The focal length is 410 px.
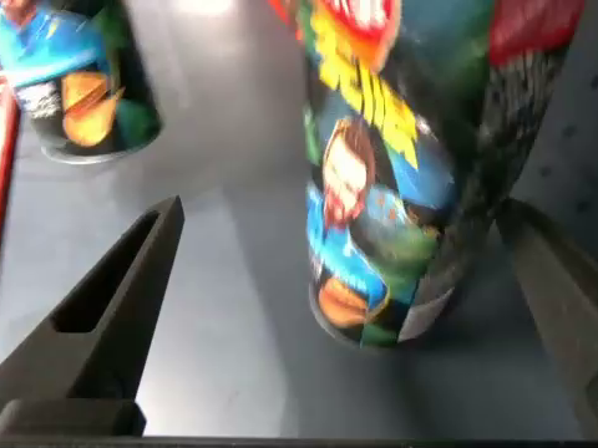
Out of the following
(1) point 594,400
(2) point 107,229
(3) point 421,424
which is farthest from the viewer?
(2) point 107,229

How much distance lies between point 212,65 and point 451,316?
1.078 ft

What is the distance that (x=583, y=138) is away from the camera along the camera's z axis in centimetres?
17.5

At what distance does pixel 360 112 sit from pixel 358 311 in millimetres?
80

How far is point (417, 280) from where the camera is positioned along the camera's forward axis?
0.423 ft

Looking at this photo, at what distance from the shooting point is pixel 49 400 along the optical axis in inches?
2.44

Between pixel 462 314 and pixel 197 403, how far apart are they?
149mm

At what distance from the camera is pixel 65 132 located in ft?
0.730

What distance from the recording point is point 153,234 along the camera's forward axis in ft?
0.334

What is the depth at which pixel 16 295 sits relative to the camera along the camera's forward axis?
9.69 inches

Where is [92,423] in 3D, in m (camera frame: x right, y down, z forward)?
(-0.030, 0.029, 0.059)

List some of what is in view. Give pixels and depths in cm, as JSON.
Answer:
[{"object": "standing can", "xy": [396, 174], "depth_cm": 10.4}]

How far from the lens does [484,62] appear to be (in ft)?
0.260

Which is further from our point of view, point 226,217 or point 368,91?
point 226,217

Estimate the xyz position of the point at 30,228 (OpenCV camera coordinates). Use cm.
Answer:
(-18.1, 0.3, 27.9)

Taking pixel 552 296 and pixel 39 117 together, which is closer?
pixel 552 296

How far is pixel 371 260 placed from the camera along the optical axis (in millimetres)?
128

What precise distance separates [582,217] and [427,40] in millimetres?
158
